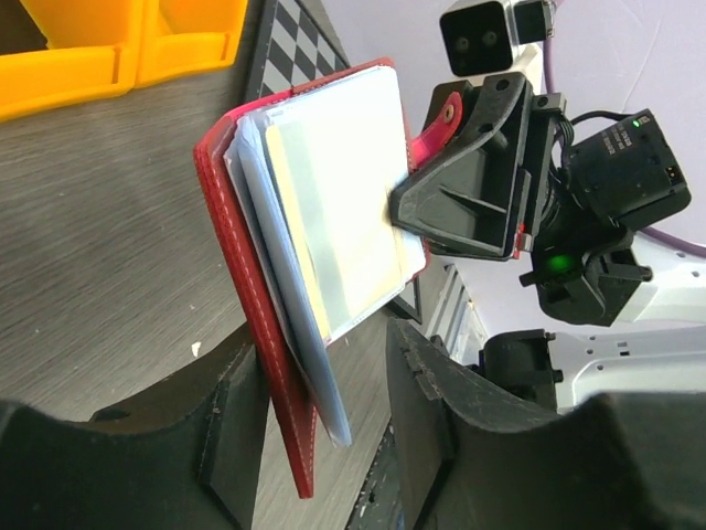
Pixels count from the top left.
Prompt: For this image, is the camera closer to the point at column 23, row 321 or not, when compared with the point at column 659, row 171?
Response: yes

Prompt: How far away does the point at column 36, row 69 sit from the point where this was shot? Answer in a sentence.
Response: The distance from the camera to the point at column 36, row 69 is 8.6 inches.

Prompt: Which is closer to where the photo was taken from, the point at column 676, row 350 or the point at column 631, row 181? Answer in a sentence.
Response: Depth-wise, of the point at column 676, row 350 and the point at column 631, row 181, the nearer is the point at column 631, row 181.

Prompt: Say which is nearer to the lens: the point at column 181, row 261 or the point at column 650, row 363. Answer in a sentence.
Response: Out of the point at column 181, row 261 and the point at column 650, row 363, closest to the camera is the point at column 181, row 261.

